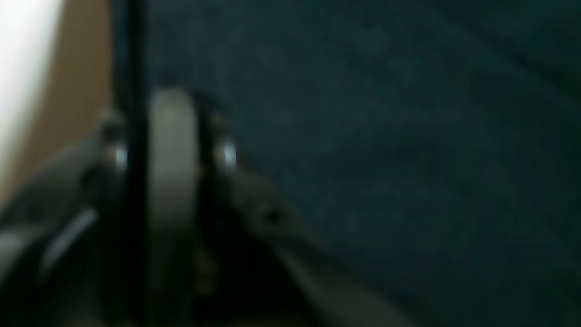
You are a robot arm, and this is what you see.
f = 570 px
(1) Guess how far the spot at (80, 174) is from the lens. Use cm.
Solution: Roughly 9.0 cm.
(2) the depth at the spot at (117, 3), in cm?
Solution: That's 16.5 cm.
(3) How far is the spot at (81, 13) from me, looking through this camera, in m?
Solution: Somewhere near 0.159 m.
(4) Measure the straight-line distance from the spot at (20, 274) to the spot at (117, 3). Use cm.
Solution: Somewhere around 11.7 cm.
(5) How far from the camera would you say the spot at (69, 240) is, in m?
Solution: The depth is 0.077 m.
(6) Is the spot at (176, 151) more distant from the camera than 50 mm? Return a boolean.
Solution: true
